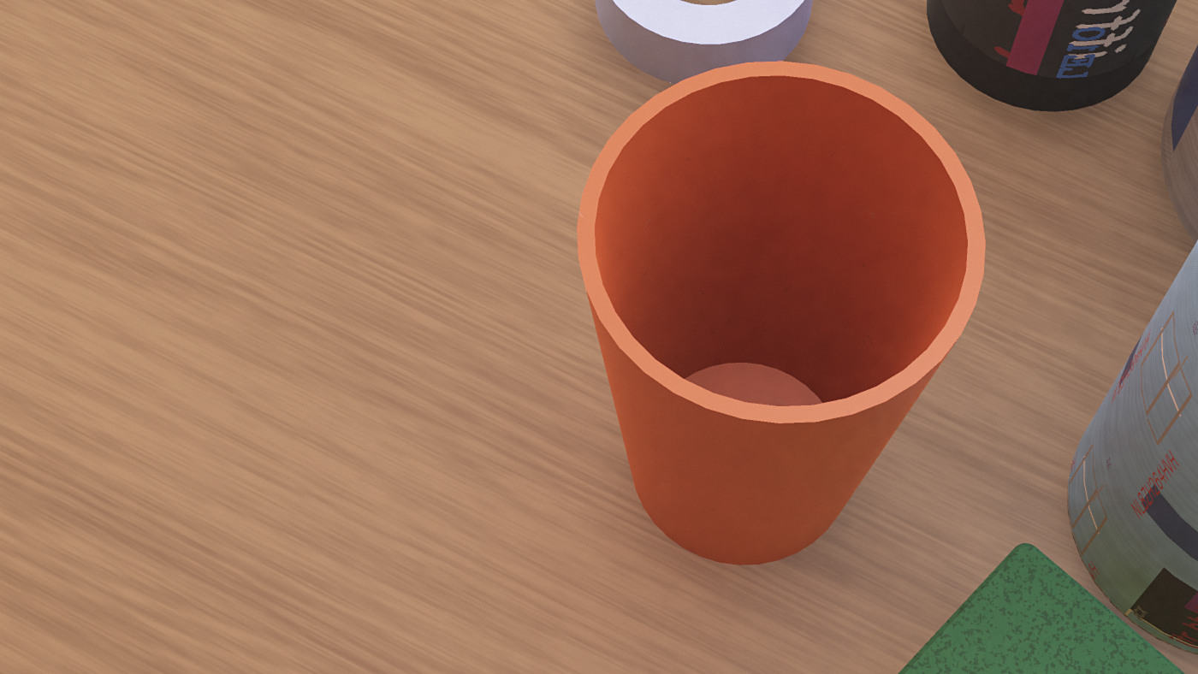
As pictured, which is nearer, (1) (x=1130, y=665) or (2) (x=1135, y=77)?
(1) (x=1130, y=665)

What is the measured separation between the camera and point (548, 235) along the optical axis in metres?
0.460

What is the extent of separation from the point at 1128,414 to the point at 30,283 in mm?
246

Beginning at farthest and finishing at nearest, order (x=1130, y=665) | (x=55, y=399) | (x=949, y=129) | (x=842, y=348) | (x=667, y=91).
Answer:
(x=949, y=129) > (x=55, y=399) > (x=842, y=348) > (x=1130, y=665) > (x=667, y=91)

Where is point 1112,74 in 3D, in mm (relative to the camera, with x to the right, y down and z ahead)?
(120, -61, 464)

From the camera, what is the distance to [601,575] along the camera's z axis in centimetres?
42.6

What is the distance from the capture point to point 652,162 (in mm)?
362

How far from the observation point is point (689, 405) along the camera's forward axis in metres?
0.330

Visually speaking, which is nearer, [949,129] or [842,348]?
[842,348]

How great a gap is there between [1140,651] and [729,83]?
5.33 inches

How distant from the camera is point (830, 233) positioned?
39.1cm

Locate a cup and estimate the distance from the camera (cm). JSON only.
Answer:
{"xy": [772, 294], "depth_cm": 41.7}

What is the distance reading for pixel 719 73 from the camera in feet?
1.161

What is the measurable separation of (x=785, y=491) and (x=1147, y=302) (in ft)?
0.424

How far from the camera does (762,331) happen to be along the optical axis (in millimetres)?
430

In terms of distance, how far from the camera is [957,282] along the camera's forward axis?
342 millimetres

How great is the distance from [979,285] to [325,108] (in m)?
0.196

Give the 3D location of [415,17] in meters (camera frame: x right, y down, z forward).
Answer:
(-0.045, -0.078, 0.486)
